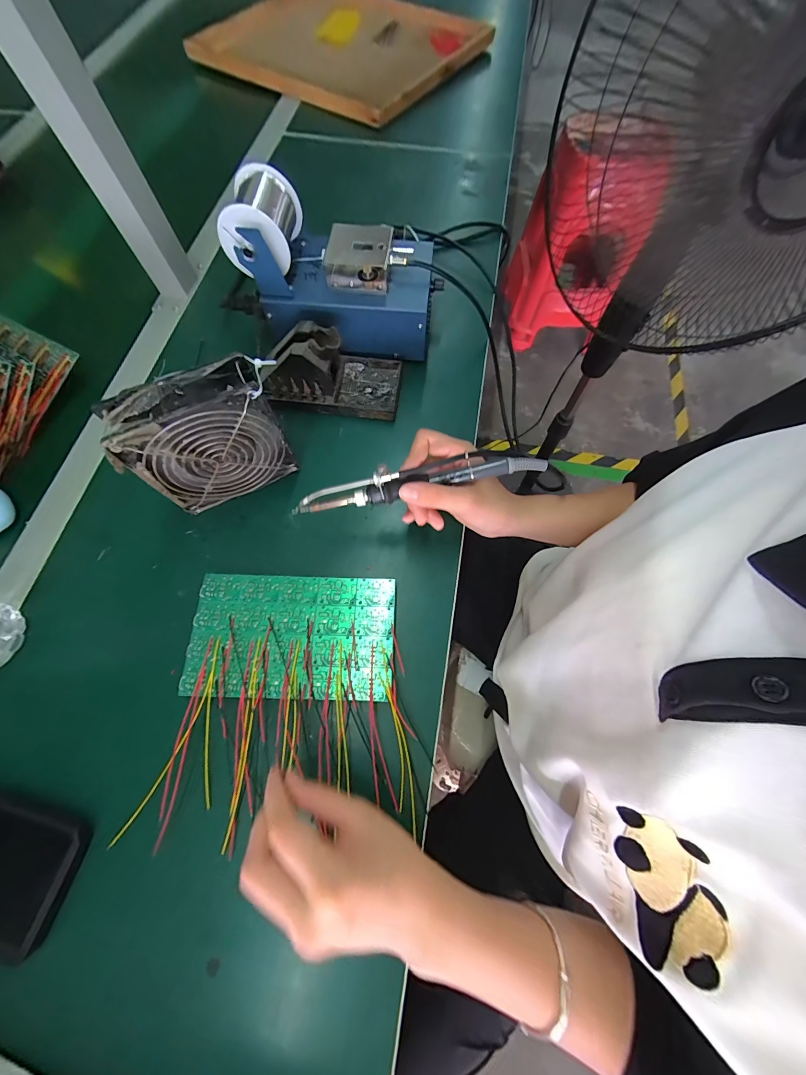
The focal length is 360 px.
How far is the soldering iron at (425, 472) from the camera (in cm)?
29.0
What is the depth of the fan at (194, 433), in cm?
32.0
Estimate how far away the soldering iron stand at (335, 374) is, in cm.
39.0
